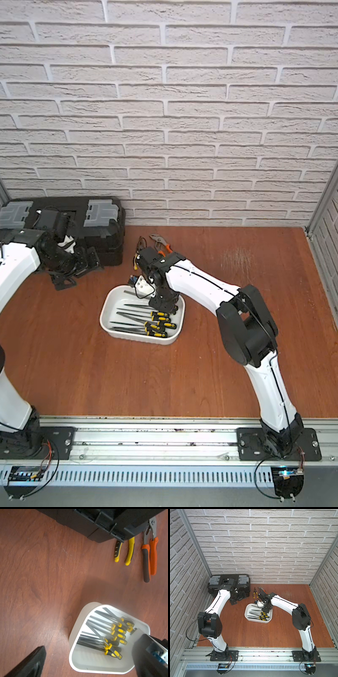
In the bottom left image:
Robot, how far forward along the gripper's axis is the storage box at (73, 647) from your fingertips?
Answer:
2.8 in
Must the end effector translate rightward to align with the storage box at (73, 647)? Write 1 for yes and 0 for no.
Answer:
0
